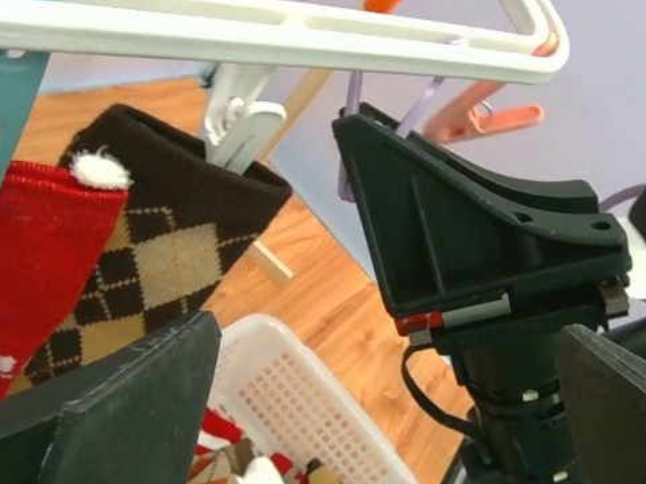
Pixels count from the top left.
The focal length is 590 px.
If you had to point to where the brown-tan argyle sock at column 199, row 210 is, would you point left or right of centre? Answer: Left
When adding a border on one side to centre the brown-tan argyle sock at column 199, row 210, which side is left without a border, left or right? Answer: Right
